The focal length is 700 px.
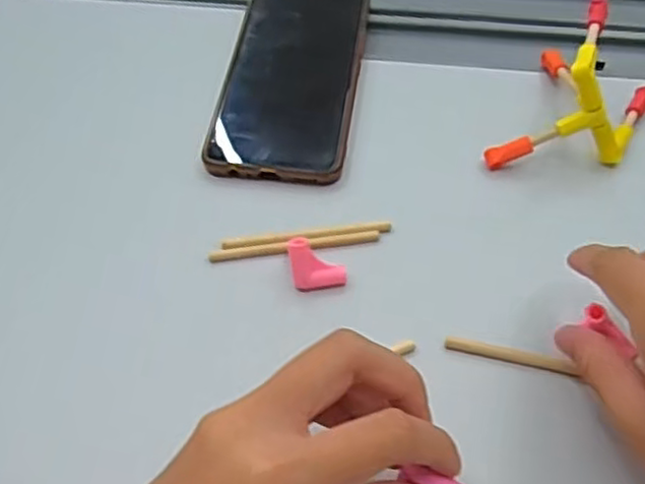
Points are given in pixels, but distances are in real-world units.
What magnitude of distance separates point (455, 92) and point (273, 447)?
279 mm

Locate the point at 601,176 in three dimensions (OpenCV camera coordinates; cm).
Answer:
(15.0, -3.5, 37.4)

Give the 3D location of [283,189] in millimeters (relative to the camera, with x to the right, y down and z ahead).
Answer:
(-20, -27, 373)

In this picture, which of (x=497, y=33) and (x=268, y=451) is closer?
(x=268, y=451)

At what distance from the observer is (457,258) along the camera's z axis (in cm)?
34.9

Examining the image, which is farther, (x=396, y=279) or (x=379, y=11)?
(x=379, y=11)

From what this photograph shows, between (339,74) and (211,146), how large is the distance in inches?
3.52

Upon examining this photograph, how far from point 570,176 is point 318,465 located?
240 mm

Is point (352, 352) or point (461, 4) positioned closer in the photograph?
point (352, 352)

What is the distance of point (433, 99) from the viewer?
416 millimetres

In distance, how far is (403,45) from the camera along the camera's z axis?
17.51 inches

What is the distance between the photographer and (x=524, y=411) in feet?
0.96

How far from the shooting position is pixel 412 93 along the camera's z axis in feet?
1.37

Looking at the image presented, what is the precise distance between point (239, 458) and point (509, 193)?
229 millimetres

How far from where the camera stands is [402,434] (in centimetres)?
21.7

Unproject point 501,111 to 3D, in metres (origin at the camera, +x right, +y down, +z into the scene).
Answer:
(0.104, -0.075, 0.409)

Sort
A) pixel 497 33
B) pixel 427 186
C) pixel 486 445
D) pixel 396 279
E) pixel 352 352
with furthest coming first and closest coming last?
pixel 497 33, pixel 427 186, pixel 396 279, pixel 486 445, pixel 352 352

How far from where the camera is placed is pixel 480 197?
1.219 feet

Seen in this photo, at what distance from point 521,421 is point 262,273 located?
138 mm

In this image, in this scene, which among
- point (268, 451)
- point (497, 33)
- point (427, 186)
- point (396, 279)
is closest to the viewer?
point (268, 451)

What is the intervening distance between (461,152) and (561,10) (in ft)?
0.50

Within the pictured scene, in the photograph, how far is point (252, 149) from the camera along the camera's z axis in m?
0.38

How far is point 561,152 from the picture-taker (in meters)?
0.39
